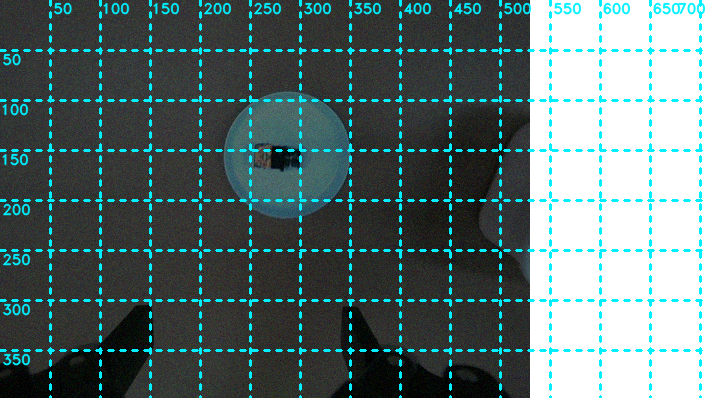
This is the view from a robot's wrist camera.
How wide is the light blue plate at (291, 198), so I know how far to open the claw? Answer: 18.7 cm
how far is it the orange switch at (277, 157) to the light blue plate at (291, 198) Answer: 7.5 cm
